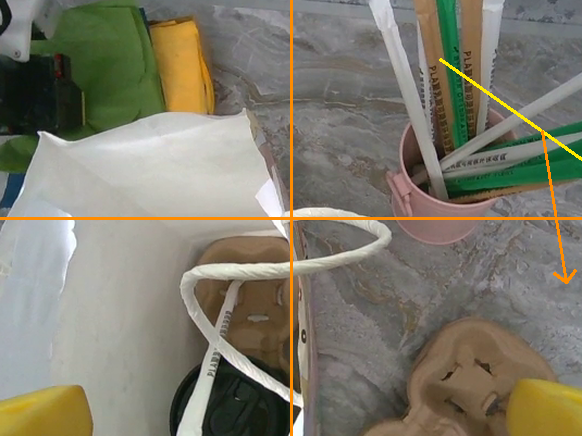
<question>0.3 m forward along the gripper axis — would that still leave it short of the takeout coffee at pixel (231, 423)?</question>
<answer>no</answer>
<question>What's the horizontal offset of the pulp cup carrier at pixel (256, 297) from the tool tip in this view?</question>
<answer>left by 0.040 m</answer>
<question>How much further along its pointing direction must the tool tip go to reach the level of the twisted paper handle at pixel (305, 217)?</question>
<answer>0.087 m</answer>
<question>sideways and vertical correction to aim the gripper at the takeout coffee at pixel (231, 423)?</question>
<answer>left by 0.045 m / down by 0.166 m</answer>
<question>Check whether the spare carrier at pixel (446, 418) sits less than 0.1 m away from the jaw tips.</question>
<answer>no</answer>
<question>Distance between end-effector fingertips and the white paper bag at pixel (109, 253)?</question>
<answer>0.229 m</answer>
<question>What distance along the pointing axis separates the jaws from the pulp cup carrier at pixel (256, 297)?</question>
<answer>0.305 m</answer>
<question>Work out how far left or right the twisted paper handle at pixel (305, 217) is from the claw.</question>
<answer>right by 0.003 m</answer>
